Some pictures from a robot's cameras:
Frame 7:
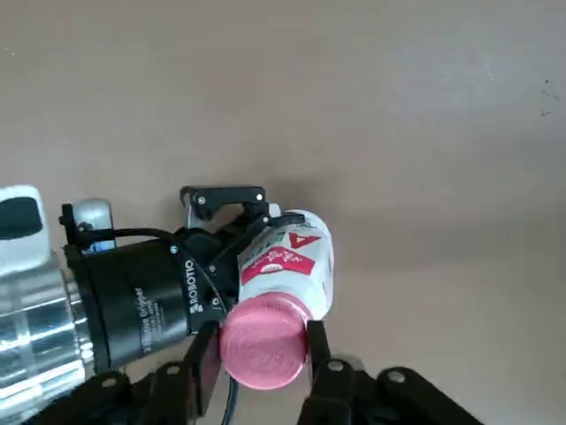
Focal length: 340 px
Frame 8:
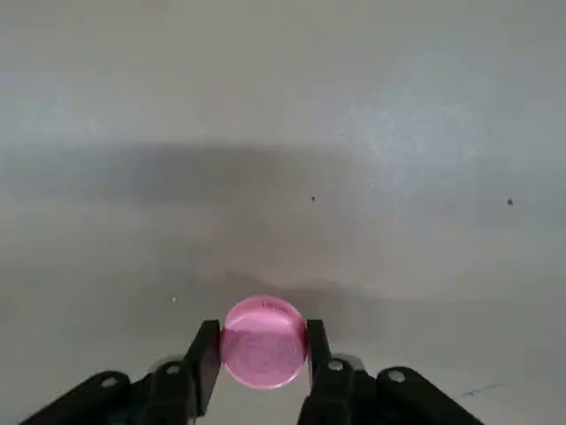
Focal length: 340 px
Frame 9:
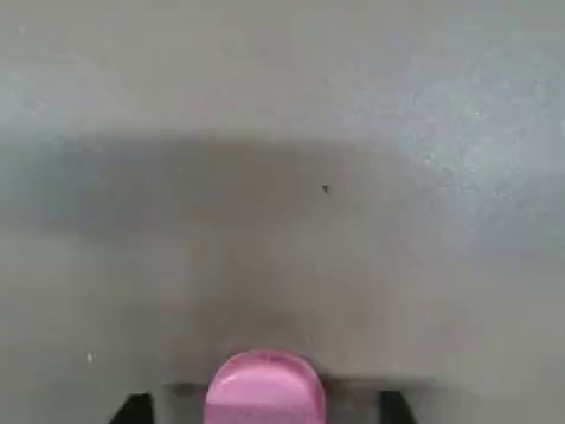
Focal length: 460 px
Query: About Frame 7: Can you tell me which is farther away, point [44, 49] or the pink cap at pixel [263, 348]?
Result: Point [44, 49].
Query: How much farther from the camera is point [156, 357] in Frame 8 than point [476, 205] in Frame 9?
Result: 62 mm.
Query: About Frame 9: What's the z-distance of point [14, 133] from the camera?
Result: 149 mm.
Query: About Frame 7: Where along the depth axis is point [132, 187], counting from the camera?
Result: 362 mm.
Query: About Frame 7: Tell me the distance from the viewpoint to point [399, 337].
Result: 364 mm.
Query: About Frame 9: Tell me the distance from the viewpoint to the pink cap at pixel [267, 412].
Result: 140 mm.
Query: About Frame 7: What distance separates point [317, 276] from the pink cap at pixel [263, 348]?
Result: 71 mm.
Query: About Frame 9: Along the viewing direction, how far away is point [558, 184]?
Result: 138 mm.
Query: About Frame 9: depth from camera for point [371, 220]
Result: 144 mm.
